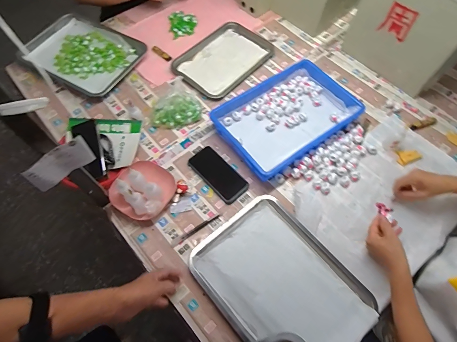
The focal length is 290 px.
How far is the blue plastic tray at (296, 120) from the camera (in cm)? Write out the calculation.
Opposite edges: (235, 152), (336, 81)
True size parallel to the image plane: about 33.7 cm
Apparent size = sqrt((336 - 235)^2 + (152 - 81)^2) = 123 px
Distance = focal length * true size / apparent size = 290 * 33.7 / 123 = 79.5 cm
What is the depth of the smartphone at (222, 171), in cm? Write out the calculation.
Opposite edges: (196, 153), (240, 196)
True size parallel to the image plane: about 16.1 cm
Apparent size = sqrt((240 - 196)^2 + (196 - 153)^2) = 62 px
Distance = focal length * true size / apparent size = 290 * 16.1 / 62 = 75.3 cm
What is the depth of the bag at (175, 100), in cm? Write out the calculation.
Opposite edges: (176, 77), (176, 128)
True size parallel to the image plane: about 14.7 cm
Apparent size = 128 - 77 = 51 px
Distance = focal length * true size / apparent size = 290 * 14.7 / 51 = 83.6 cm
